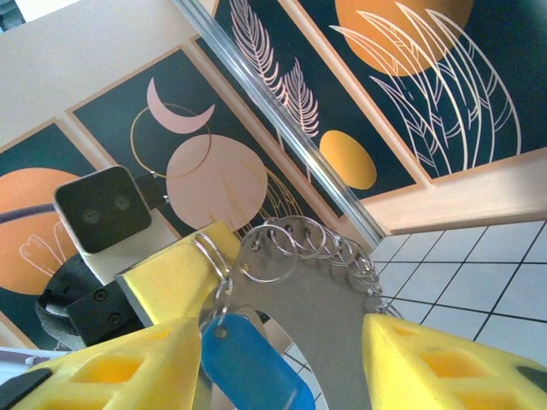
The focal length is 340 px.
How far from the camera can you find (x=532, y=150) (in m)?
0.510

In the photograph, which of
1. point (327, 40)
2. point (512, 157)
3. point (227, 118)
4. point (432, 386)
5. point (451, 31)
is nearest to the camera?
point (432, 386)

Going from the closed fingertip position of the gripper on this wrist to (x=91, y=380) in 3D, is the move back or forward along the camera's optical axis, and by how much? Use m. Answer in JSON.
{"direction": "back", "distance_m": 0.026}

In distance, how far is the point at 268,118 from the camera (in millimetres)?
907

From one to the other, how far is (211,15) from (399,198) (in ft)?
2.157

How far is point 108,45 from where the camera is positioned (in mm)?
788

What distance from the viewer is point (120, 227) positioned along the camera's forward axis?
0.634 feet

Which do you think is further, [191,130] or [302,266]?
[191,130]

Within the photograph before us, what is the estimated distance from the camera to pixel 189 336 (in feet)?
0.274

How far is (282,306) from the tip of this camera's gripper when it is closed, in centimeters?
3.5

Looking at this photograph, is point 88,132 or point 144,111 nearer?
point 88,132

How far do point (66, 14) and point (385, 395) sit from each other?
0.977 meters

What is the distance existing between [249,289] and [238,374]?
0.029m

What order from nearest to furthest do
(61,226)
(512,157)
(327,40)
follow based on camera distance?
(512,157), (327,40), (61,226)

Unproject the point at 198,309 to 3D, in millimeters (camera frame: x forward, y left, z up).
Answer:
(123, 27, -37)

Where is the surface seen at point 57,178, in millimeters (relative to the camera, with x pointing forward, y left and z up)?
(712, 459, 63)

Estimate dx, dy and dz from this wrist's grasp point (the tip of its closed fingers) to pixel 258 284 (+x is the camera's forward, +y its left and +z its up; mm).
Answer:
(34, 8, 6)

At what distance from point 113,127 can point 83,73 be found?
13.9cm

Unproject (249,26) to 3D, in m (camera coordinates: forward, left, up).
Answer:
(0.779, 0.054, 0.424)

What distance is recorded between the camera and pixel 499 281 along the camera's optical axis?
0.501 metres

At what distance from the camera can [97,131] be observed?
75.4 cm

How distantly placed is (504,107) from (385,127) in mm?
223

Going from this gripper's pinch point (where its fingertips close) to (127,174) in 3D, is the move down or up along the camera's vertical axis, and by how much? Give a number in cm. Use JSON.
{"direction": "up", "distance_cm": 5.4}

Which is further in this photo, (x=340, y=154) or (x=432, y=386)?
(x=340, y=154)

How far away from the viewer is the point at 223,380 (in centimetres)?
11.6

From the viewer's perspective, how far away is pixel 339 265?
0.441ft

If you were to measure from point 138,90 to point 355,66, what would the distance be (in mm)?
504
